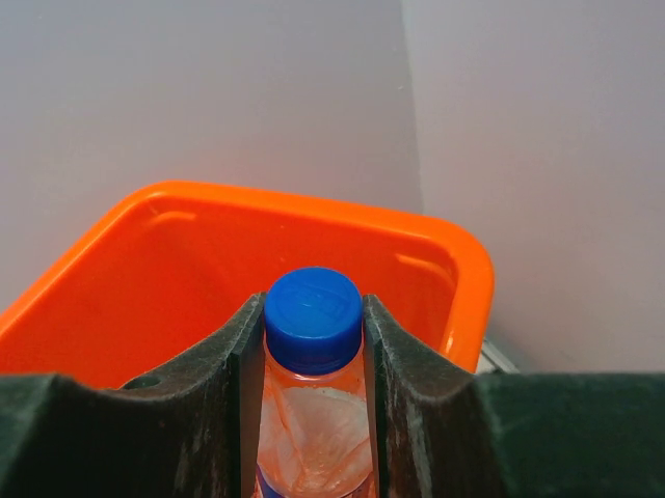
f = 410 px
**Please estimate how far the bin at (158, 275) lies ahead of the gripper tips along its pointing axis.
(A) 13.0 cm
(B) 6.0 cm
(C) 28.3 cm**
A

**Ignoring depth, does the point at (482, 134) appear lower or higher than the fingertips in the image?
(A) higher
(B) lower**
A

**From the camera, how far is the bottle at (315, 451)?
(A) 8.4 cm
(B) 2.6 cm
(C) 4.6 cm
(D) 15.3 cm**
D

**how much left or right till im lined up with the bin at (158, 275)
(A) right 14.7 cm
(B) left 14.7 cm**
B

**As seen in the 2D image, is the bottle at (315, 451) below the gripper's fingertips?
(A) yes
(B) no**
A

